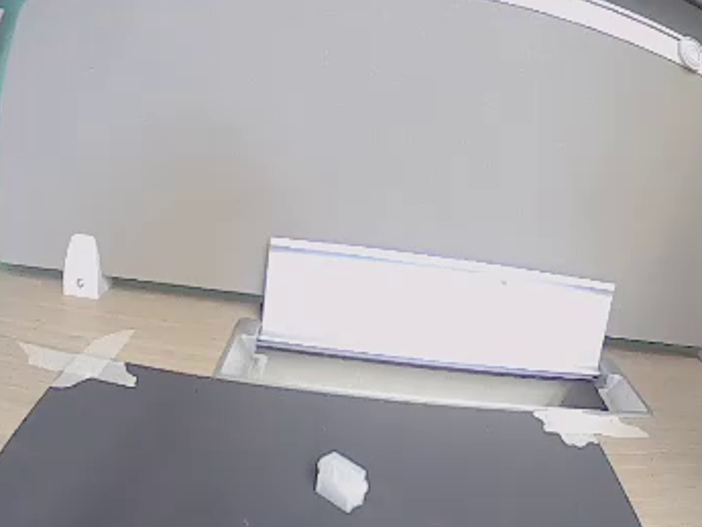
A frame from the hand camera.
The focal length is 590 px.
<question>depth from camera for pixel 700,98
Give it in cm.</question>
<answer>about 42.2 cm</answer>
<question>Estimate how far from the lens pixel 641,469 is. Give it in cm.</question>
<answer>about 33.0 cm</answer>
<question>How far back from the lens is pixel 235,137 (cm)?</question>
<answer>about 46.1 cm</answer>
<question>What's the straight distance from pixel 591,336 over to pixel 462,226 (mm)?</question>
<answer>about 161 mm</answer>
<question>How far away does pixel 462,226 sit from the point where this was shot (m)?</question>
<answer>about 0.480 m</answer>
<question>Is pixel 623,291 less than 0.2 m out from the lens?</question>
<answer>no</answer>
